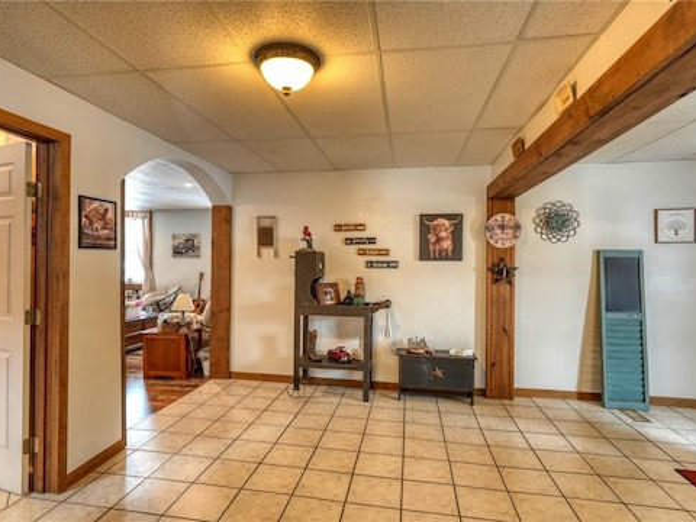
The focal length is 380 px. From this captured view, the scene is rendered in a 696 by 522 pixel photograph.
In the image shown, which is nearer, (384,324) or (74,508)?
(74,508)

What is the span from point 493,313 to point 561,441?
1.29 meters

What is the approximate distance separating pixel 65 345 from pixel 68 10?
70.8 inches

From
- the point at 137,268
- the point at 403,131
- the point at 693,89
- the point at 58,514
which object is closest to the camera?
the point at 693,89

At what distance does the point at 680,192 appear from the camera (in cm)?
387

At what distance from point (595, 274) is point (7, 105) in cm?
483

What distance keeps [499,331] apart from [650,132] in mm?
2097

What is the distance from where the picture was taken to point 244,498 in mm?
2202

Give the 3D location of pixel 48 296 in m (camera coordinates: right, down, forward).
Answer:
(-1.80, 0.21, 2.21)

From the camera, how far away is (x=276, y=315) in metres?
4.43

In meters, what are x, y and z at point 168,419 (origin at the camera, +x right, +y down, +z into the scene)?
(-1.58, 1.40, 3.29)

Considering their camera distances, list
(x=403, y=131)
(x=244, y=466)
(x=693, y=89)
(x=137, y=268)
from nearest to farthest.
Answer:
(x=693, y=89) → (x=244, y=466) → (x=403, y=131) → (x=137, y=268)

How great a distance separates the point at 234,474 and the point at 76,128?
243cm

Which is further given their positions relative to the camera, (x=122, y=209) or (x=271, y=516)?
(x=122, y=209)

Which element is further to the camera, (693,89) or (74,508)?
(74,508)

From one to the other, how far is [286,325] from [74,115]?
2849 mm

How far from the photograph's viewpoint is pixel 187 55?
1871mm

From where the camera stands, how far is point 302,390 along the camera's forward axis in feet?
13.5

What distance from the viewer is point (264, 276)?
4.46 meters

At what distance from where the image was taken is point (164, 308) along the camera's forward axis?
7.19 metres

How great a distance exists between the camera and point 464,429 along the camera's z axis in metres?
3.21

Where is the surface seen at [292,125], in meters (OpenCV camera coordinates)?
(-0.43, -1.04, 2.90)

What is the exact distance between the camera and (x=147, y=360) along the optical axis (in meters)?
4.61
